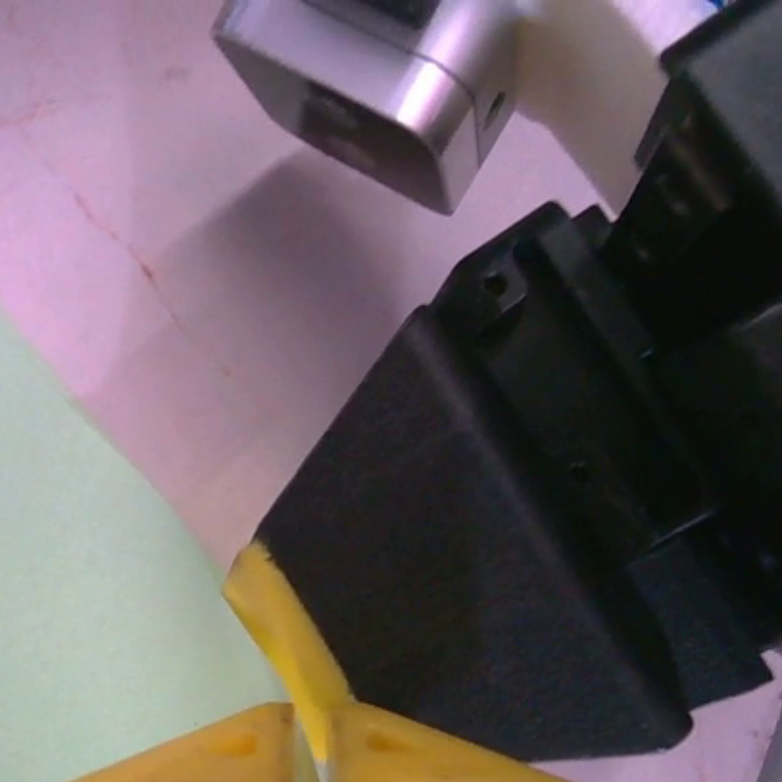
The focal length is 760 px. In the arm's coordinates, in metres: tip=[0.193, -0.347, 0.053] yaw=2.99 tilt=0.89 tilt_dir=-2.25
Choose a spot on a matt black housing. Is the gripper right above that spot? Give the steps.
Matt black housing: pixel (490, 560)
Spot straight below the gripper: (186, 727)
Gap right in the picture ≈ 0.013 m
Gap up in the picture ≈ 0.020 m
Picture right, in the arm's axes = (cos(yaw), sin(yaw)) = (cos(2.99), sin(2.99)) = (-0.989, 0.151)
Picture up, in the arm's axes = (-sin(yaw), cos(yaw)) = (-0.151, -0.989)
Move = gap right × picture right + gap up × picture up = 0.013 × (-0.989, 0.151) + 0.020 × (-0.151, -0.989) = (-0.016, -0.018) m
Goal = tip + move = (0.193, -0.347) + (-0.016, -0.018) = (0.177, -0.365) m
Distance to move = √((-0.016)² + (-0.018)²) = 0.024 m
Lined up (within 0.02 m)? 0.024 ≥ 0.02, so no
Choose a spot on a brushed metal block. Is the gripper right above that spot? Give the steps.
Brushed metal block: pixel (375, 87)
Spot straight below the gripper: (186, 727)
Gap right in the picture ≈ 0.002 m
Gap up in the picture ≈ 0.086 m
Picture right, in the arm's axes = (cos(yaw), sin(yaw)) = (cos(2.99), sin(2.99)) = (-0.989, 0.151)
Picture up, in the arm's axes = (-sin(yaw), cos(yaw)) = (-0.151, -0.989)
Move = gap right × picture right + gap up × picture up = 0.002 × (-0.989, 0.151) + 0.086 × (-0.151, -0.989) = (-0.015, -0.085) m
Goal = tip + move = (0.193, -0.347) + (-0.015, -0.085) = (0.178, -0.432) m
Distance to move = √((-0.015)² + (-0.085)²) = 0.086 m
Lined up (within 0.02 m)? 0.086 ≥ 0.02, so no
